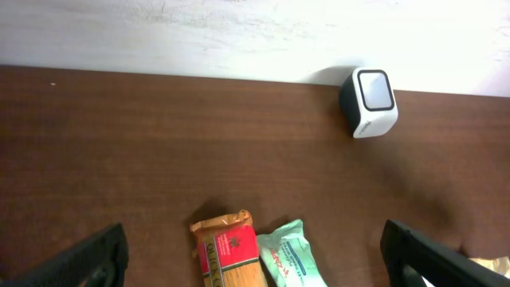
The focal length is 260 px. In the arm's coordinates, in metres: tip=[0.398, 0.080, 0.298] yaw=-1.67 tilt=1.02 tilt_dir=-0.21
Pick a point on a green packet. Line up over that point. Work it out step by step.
Green packet: pixel (284, 245)
Going straight down, the gripper lands at: (214, 285)
Offset right in the image ~ 0.092 m
Offset up in the image ~ 0.048 m
Image right, in the arm's axes = (cos(yaw), sin(yaw)) = (cos(-1.67), sin(-1.67)) = (-0.099, -0.995)
Image up, in the arm's axes = (-sin(yaw), cos(yaw)) = (0.995, -0.099)
Move = offset right * image right + offset up * image up = 0.092 * (-0.099, -0.995) + 0.048 * (0.995, -0.099) = (0.039, -0.096) m
Goal = tip + move = (0.398, 0.080) + (0.039, -0.096) = (0.437, -0.016) m
Distance to move = sqrt(0.039**2 + (-0.096)**2) = 0.104 m
Already lined up (within 0.02 m)? 0.104 >= 0.02, so no
